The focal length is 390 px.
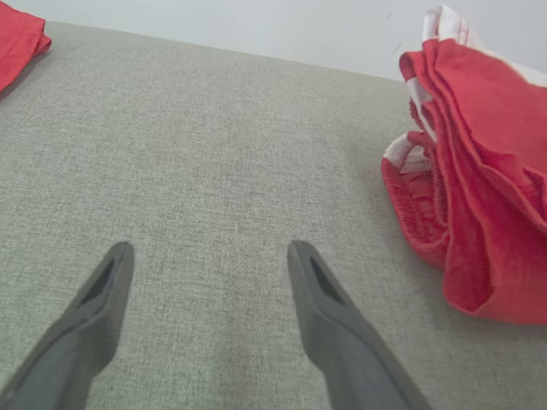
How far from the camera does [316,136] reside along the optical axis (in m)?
0.285

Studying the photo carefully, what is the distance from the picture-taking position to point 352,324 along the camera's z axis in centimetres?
7.9

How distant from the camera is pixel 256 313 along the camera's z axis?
16.7cm

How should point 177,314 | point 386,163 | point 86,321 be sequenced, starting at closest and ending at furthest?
point 86,321
point 177,314
point 386,163

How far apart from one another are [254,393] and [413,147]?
0.175 meters

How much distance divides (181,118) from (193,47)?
0.164 meters

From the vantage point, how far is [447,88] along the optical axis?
204mm

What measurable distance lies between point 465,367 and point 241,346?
101 millimetres

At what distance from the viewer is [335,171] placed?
0.255 metres

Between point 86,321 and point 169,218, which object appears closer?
point 86,321

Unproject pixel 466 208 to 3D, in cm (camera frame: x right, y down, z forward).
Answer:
(8.3, 0.2, 18.1)

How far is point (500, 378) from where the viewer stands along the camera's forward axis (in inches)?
6.99

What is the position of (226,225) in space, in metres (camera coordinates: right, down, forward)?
(-0.024, 0.011, 0.198)

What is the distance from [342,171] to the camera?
0.257 meters

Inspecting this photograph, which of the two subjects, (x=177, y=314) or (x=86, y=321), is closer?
(x=86, y=321)

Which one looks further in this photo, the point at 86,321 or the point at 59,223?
the point at 59,223

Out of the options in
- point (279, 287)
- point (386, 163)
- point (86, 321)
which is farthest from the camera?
point (386, 163)

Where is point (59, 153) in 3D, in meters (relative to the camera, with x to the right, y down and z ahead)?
(-0.123, -0.031, 0.207)

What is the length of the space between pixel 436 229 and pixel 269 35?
49.1cm

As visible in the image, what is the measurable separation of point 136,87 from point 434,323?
0.251 metres

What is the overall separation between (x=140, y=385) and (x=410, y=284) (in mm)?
138

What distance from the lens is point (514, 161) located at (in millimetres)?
179

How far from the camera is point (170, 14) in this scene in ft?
1.918
